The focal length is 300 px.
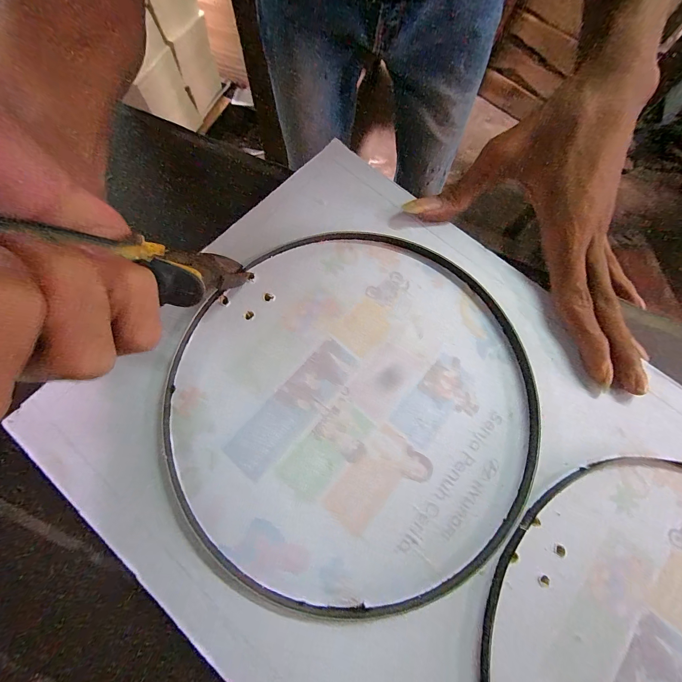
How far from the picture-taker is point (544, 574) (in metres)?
0.15

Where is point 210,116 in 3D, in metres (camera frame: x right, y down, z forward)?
(-0.499, -0.859, 1.143)

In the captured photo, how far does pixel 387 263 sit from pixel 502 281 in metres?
0.08

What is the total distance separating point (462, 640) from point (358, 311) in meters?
0.17

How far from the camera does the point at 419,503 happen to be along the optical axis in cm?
15.5

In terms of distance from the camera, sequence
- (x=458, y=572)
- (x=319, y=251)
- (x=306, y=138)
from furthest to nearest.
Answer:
(x=306, y=138) > (x=319, y=251) > (x=458, y=572)

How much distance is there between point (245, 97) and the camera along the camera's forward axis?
3.857 feet

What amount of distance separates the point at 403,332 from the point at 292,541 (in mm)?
125

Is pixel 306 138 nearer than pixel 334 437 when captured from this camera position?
No

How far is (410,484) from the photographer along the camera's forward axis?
0.16 m

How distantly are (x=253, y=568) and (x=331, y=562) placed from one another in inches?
1.45

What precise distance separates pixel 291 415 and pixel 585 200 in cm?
20.9

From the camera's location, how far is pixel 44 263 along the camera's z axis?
0.249 feet

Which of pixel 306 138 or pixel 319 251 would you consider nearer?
pixel 319 251

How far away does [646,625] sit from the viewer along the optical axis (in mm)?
142

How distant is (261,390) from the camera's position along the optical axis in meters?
0.17

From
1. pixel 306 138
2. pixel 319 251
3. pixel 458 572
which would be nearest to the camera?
pixel 458 572

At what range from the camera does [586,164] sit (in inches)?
6.69

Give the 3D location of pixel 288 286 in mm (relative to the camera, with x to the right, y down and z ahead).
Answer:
(-32, -33, 184)

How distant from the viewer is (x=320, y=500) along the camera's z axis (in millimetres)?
152

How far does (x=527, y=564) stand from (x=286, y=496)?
12.5cm

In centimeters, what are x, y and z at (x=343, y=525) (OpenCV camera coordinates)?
(0.1, 9.3, 15.0)

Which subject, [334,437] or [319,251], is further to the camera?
[319,251]
